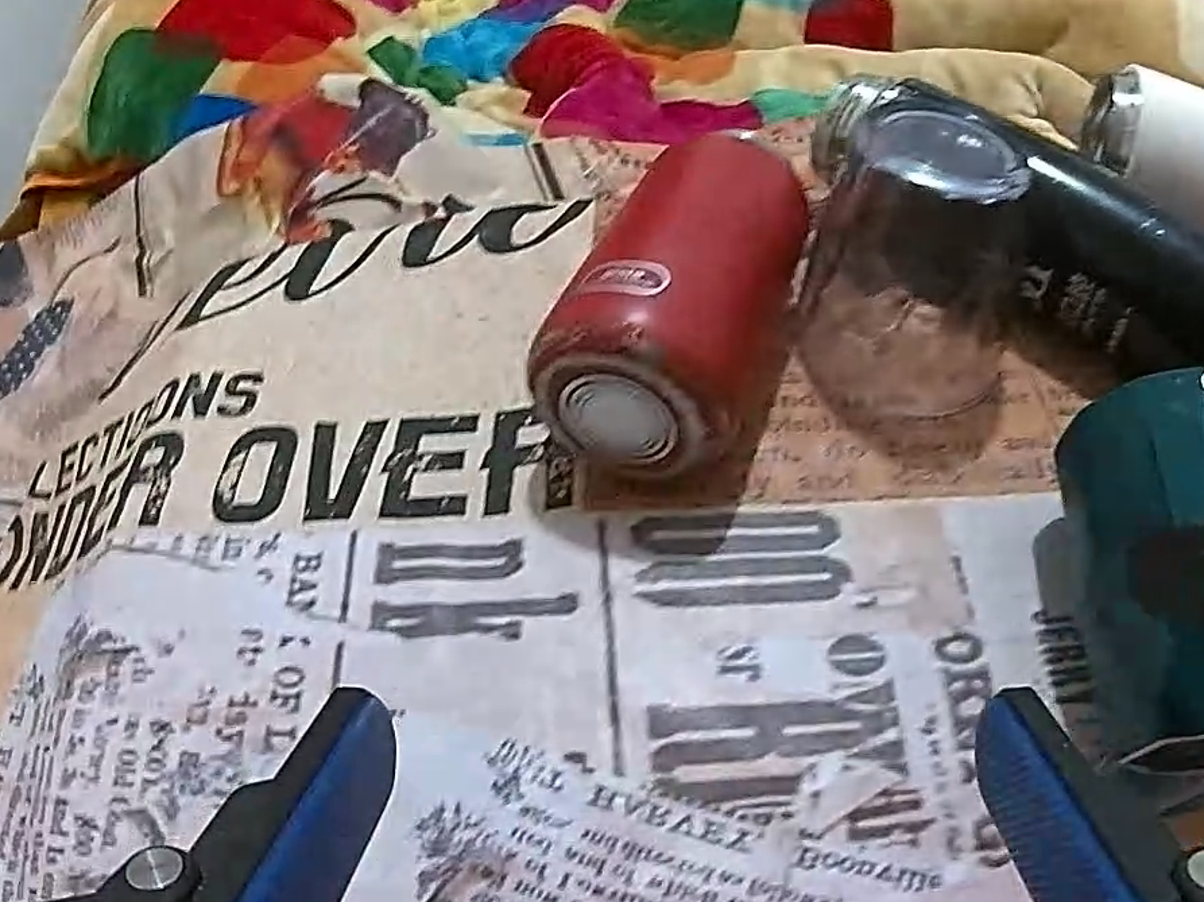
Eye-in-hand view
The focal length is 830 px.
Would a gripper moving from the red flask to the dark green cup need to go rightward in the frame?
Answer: yes
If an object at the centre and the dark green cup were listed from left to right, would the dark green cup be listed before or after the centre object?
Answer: after
